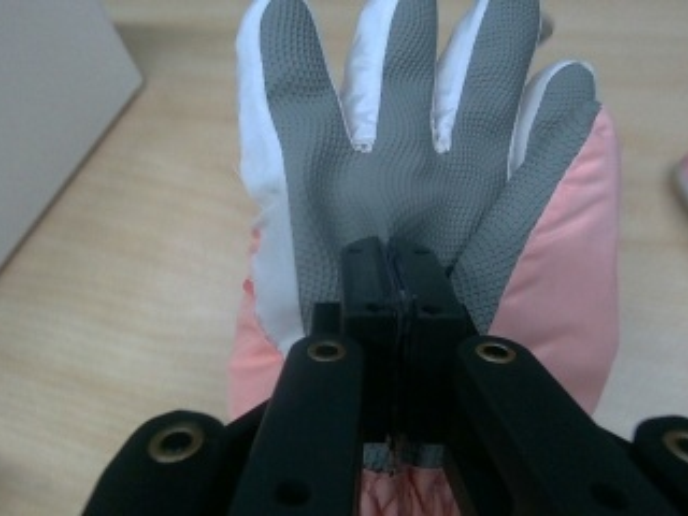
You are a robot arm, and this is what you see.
What's the depth to the pink glove @ column 420, row 151, in centimeters? About 13.6 centimeters.
Seen from the camera, which is farther off, the spot at pixel column 678, row 162 or the spot at pixel column 321, row 160? The spot at pixel column 678, row 162.
Distance between the spot at pixel column 321, row 160 and the pink glove @ column 420, row 151 please
In centimeters, please. About 2.9 centimeters.
Is the spot at pixel column 566, row 471 more than 9 centimeters from where the picture was taken? No.
How far from the camera would you say the spot at pixel column 52, row 166 is, in centimeters? About 29.2 centimeters.
